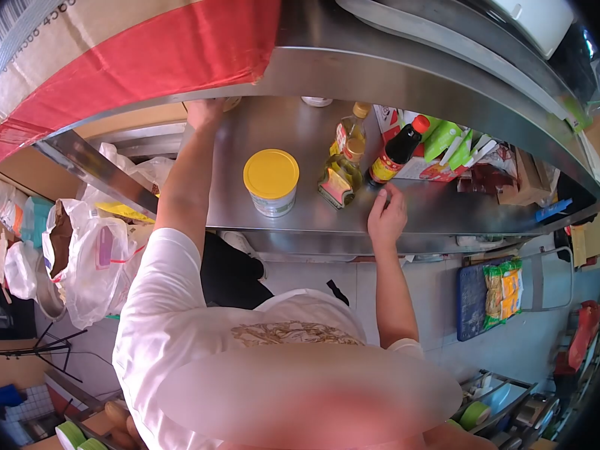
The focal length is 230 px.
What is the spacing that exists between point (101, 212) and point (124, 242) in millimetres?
248

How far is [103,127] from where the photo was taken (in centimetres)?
70.1

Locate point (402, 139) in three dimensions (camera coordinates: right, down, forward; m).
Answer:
(0.205, -0.166, 0.402)

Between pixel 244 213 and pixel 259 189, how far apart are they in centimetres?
26.4

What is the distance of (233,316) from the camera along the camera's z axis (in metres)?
0.382

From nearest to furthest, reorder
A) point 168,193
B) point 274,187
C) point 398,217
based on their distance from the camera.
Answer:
point 168,193 < point 274,187 < point 398,217

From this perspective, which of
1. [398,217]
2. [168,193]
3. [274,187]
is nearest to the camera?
[168,193]

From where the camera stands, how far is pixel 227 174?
647 millimetres

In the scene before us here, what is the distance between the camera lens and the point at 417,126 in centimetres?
34.3

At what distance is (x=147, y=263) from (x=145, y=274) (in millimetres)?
21

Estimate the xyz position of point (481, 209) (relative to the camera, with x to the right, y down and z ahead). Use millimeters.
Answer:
(675, -50, 658)

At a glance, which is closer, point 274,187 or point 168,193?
point 168,193

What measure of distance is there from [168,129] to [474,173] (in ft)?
3.623

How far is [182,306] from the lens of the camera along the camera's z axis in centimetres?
23.5

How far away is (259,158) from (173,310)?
300 millimetres

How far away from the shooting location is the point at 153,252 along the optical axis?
26.1 centimetres

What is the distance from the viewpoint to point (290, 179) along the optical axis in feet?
1.362

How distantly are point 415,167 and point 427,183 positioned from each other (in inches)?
4.94

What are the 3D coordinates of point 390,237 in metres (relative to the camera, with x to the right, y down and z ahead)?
(0.196, 0.027, 0.476)

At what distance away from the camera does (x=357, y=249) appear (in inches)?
39.57

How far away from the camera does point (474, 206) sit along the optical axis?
2.155 ft

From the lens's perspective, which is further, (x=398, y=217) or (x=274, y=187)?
(x=398, y=217)
